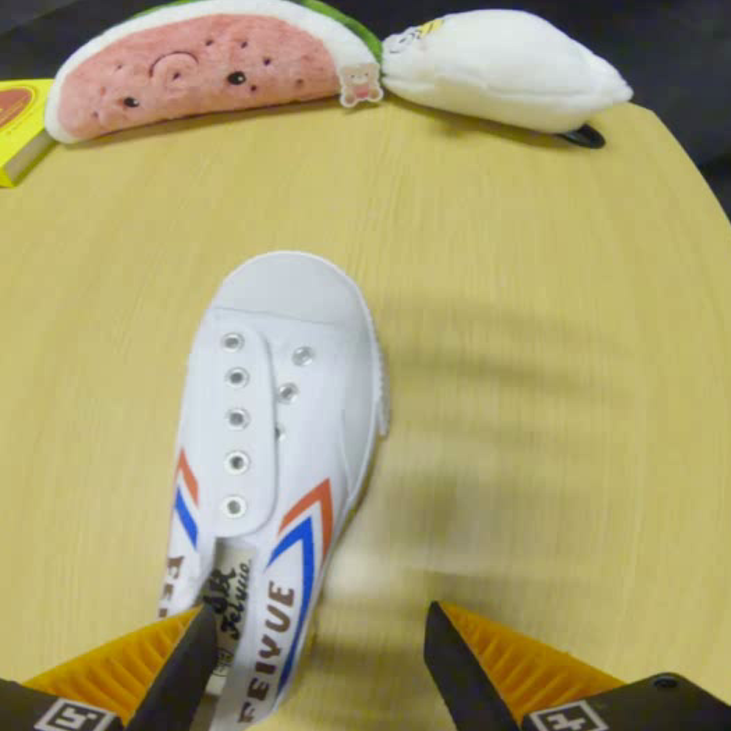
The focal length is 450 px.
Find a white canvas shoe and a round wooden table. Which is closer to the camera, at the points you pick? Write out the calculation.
White canvas shoe: pixel (273, 465), depth: about 16.1 cm
Round wooden table: pixel (547, 397), depth: about 20.8 cm
Depths: 16.1 < 20.8
Closer: white canvas shoe
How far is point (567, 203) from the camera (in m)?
0.248
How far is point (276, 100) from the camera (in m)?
0.269
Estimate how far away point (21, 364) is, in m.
0.236
